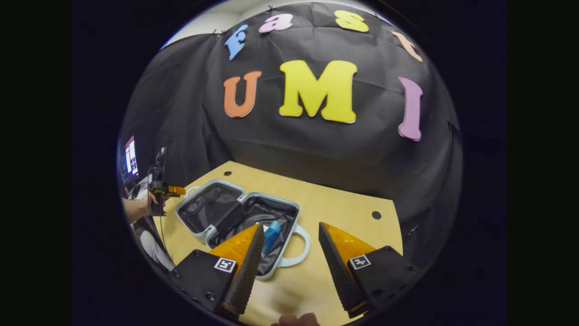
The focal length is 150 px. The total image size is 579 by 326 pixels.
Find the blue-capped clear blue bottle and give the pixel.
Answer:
(271, 235)

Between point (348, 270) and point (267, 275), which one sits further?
point (267, 275)

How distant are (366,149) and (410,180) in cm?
33.2

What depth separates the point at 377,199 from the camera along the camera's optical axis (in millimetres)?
663

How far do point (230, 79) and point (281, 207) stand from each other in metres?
0.77

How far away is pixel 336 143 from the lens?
0.66 m

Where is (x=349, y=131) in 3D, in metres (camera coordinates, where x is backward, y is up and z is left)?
(-0.601, 0.229, -0.282)

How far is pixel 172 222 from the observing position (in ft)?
1.56

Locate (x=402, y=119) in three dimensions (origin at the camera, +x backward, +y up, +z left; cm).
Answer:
(-45.8, 28.7, -51.1)

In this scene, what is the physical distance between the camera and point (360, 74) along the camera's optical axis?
0.43 m

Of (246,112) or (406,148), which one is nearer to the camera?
(406,148)

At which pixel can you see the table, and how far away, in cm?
[344,213], 59.6 cm

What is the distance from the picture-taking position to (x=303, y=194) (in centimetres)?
72.8

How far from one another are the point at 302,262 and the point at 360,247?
0.39 metres

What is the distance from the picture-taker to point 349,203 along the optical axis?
65.6 cm

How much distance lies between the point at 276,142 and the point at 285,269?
25.98 inches

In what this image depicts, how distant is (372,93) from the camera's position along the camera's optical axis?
464 millimetres

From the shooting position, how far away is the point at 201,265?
0.06 m

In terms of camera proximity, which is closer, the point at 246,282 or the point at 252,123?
the point at 246,282

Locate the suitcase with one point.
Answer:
(235, 218)
